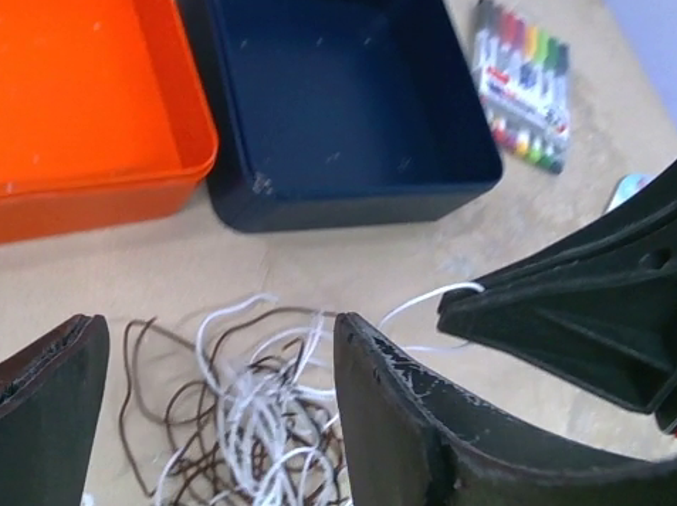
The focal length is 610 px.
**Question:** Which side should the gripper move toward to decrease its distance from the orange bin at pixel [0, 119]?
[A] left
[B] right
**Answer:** A

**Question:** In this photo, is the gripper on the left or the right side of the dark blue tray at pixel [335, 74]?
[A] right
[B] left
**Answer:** B

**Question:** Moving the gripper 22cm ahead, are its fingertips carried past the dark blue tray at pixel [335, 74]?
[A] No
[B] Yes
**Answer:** A

